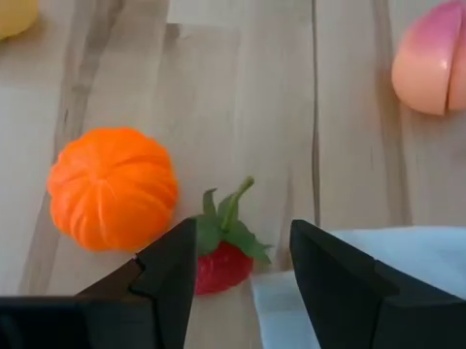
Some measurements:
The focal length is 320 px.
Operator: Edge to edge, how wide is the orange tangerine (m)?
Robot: The real-world width of the orange tangerine is close to 0.050 m.
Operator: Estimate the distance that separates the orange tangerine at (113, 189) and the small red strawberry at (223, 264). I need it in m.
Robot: Taking depth into account, the orange tangerine and the small red strawberry are 0.053 m apart.
